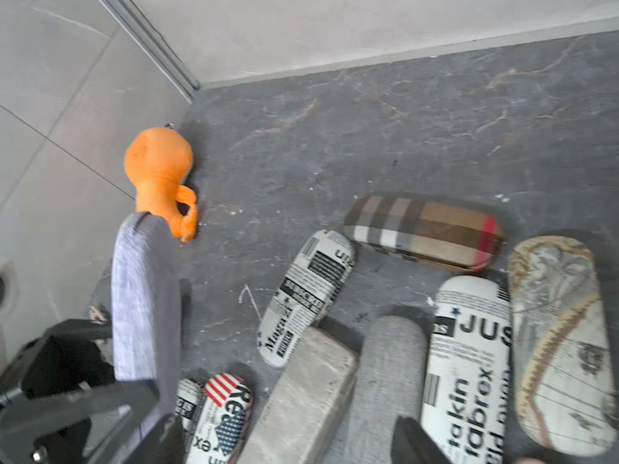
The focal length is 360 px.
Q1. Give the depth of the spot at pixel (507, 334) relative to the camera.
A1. 30.7cm

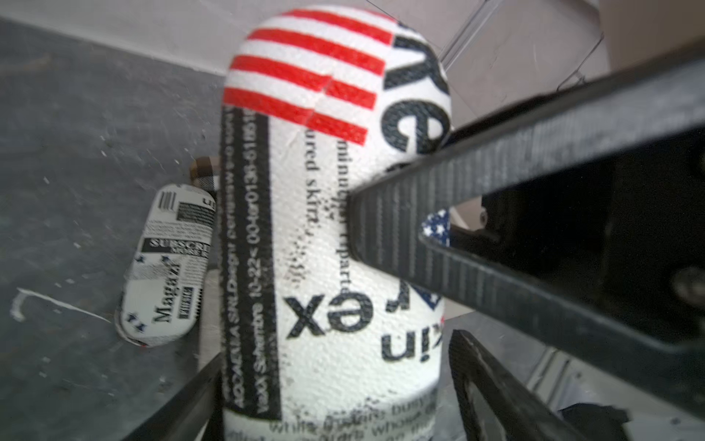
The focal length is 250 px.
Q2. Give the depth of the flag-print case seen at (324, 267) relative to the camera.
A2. 5.8cm

